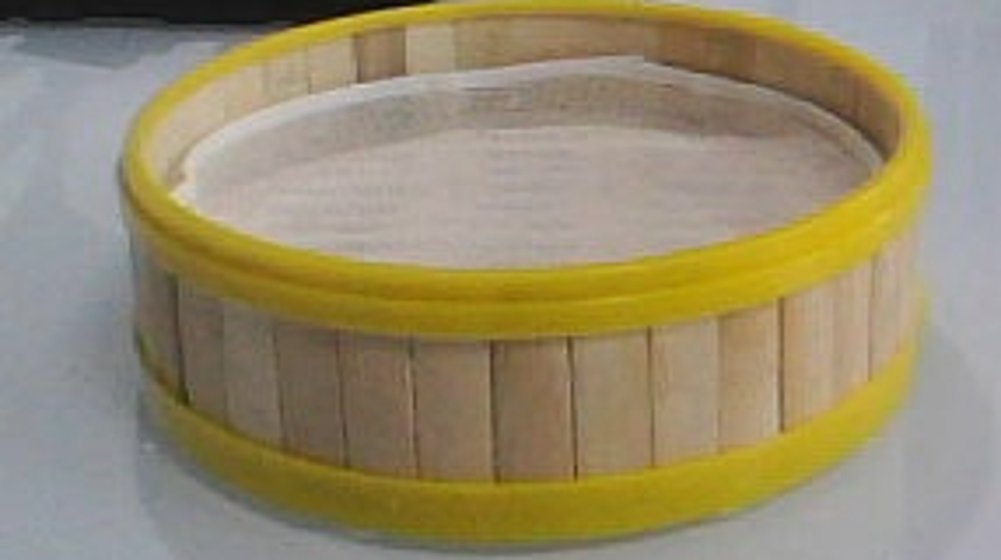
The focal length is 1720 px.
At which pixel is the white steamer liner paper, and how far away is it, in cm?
(516, 162), 54.6 cm
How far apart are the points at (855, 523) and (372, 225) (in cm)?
17.2
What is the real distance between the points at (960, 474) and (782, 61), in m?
0.164
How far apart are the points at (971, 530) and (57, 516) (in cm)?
22.2
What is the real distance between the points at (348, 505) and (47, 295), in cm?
17.7
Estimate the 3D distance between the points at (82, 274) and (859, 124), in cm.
24.7
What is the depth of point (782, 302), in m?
0.400
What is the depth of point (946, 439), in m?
0.450
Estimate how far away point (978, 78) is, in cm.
71.1
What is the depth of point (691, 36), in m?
0.566
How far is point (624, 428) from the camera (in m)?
0.393
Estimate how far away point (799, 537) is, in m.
0.411
